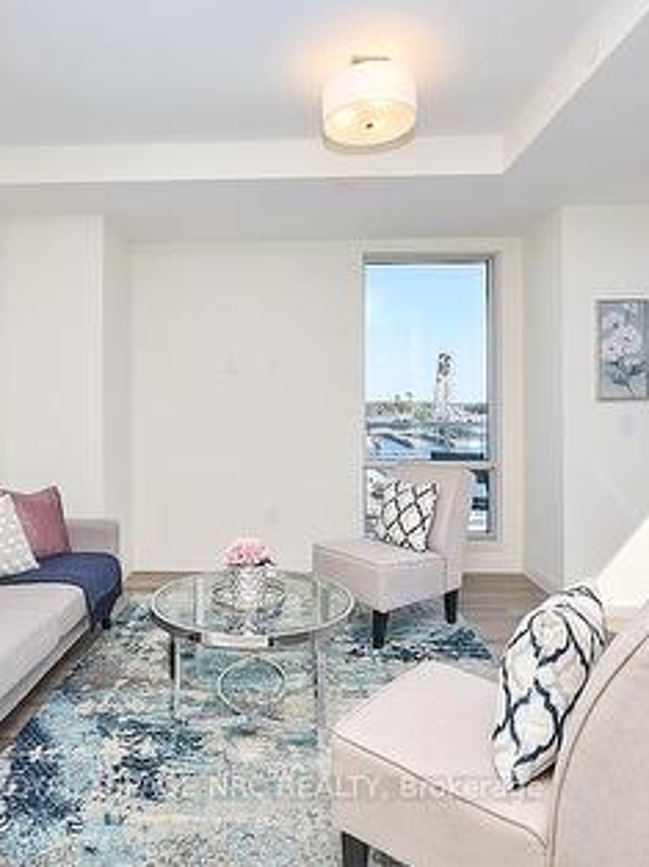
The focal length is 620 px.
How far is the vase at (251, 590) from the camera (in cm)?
256.2
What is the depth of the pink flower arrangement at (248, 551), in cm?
257.8
